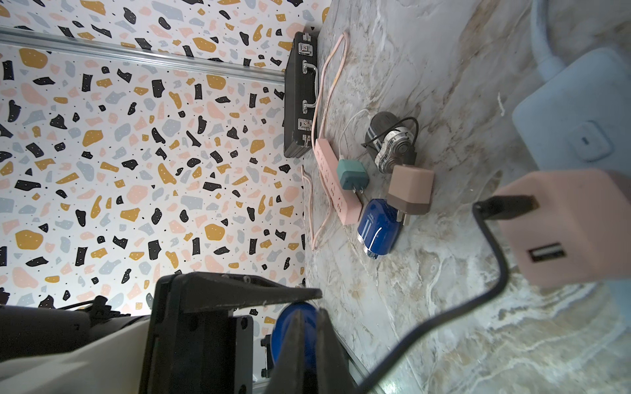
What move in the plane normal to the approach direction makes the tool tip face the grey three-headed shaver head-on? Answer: Approximately 8.8 cm right and 2.5 cm up.
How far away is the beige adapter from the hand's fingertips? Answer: Close to 17.4 cm.
